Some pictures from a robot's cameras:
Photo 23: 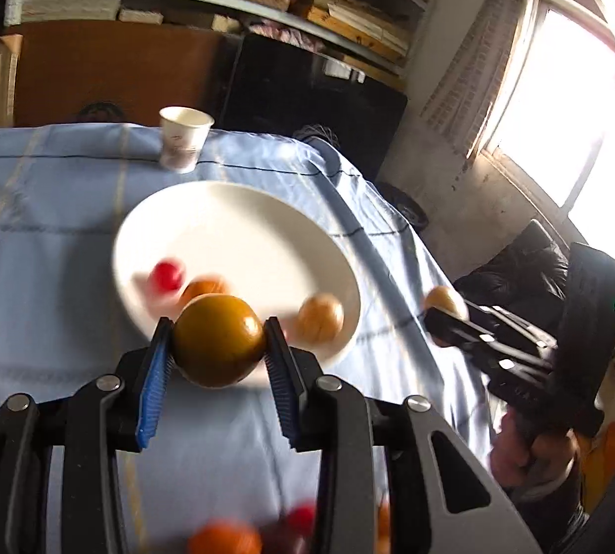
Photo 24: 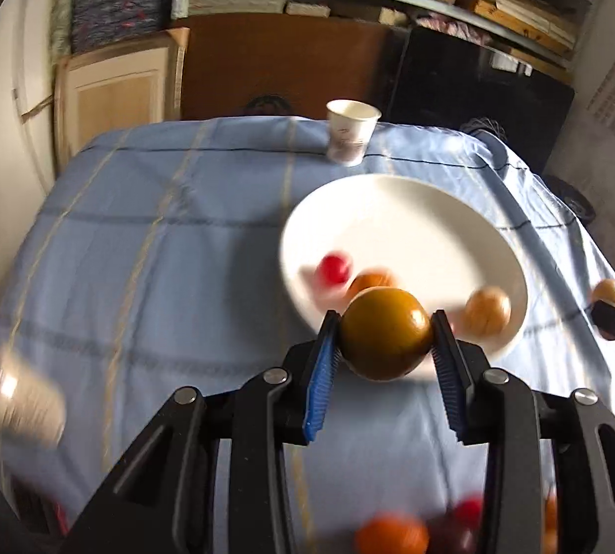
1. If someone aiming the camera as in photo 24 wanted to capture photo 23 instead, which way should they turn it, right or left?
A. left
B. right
B. right
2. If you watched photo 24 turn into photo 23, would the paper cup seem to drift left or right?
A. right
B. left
B. left
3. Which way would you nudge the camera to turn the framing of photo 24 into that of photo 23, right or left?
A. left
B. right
B. right
